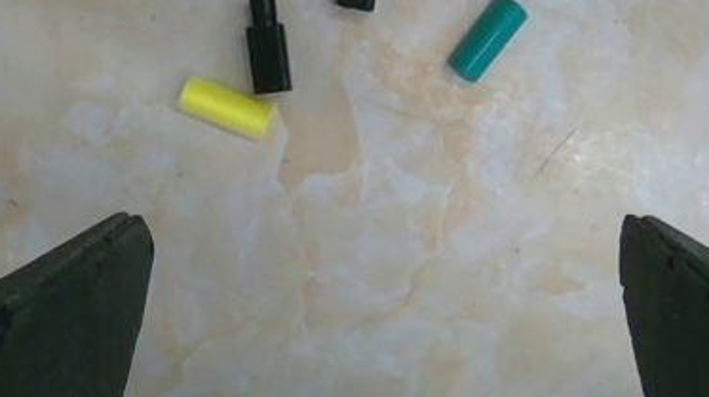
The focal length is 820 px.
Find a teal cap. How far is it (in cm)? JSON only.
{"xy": [500, 21], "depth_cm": 27.9}
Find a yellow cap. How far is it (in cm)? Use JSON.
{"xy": [215, 103], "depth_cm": 27.8}
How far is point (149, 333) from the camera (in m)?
0.293
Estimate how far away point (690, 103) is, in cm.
29.3
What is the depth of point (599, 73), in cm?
29.1
